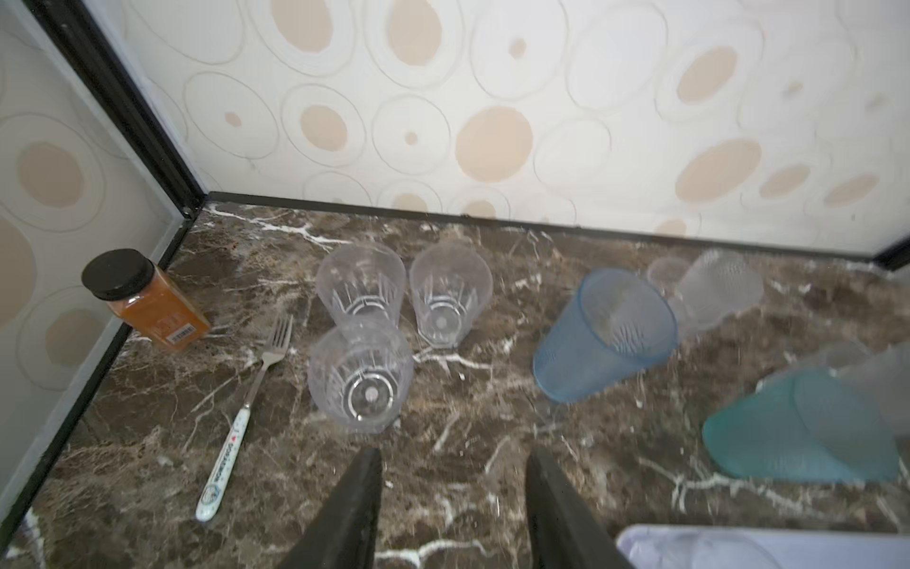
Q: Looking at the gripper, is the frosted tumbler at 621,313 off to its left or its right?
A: Right
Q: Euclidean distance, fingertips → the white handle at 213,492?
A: 29.0 cm
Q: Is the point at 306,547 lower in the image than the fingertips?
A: Yes
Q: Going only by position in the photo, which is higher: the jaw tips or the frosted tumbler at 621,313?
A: The frosted tumbler at 621,313
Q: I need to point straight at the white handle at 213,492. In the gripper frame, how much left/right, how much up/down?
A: Left 20.0 cm / down 18.1 cm
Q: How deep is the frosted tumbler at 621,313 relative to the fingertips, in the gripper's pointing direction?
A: 19.3 cm
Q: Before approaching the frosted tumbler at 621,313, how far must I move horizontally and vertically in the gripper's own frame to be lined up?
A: Right 16.2 cm / down 6.9 cm
